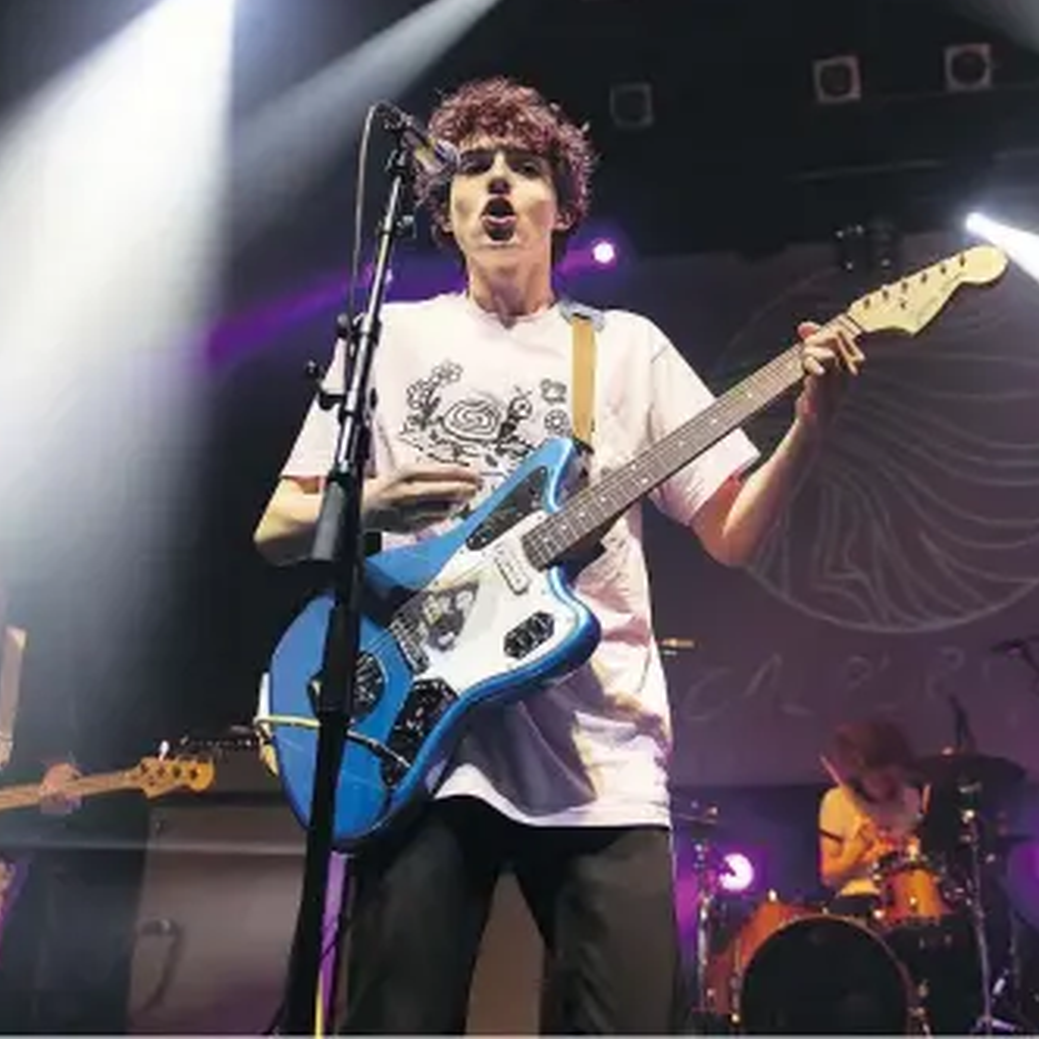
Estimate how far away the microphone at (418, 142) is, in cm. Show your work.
Edges: (374, 109), (454, 170)
Actual size parallel to the image plane: about 17.5 cm
Size in the image = sqrt((454 - 374)^2 + (170 - 109)^2) = 101 px
Focal length: about 1470 px
Distance = focal length * actual size / size in the image = 1470 * 17.5 / 101 = 254.7 cm
